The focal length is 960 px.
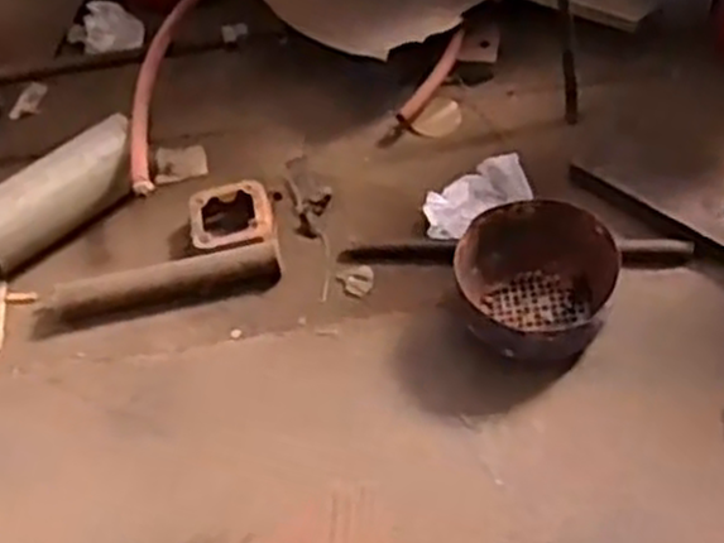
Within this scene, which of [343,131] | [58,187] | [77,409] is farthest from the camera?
[343,131]

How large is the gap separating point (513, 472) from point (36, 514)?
48.7cm

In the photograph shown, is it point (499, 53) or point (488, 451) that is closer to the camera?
point (488, 451)

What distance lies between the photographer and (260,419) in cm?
105.0

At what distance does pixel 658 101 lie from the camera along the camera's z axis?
135.9 centimetres

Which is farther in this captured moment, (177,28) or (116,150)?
(177,28)

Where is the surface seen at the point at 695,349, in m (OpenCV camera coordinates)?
(0.366, 0.085, 1.029)

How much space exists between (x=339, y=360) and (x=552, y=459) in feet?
0.887

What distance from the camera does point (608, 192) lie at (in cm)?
118.9

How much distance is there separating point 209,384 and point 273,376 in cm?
7.3

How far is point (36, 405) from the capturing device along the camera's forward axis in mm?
1093

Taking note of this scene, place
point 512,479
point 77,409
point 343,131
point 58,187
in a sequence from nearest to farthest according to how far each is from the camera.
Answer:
point 512,479, point 77,409, point 58,187, point 343,131

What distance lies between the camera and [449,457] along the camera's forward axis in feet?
3.236

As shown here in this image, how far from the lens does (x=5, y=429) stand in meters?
1.074

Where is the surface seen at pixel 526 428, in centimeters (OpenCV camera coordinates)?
(17.3, 16.5, 99.2)

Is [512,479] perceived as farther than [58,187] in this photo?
No

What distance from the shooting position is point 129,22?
147.2 centimetres

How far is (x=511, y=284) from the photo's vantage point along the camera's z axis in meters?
1.122

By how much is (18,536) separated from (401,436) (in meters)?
0.395

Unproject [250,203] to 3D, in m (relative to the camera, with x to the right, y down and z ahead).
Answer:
(-0.136, -0.081, 1.231)

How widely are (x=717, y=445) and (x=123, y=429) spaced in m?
0.636

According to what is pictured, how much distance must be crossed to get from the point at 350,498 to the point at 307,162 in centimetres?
49.6

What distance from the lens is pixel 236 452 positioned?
102.4 centimetres
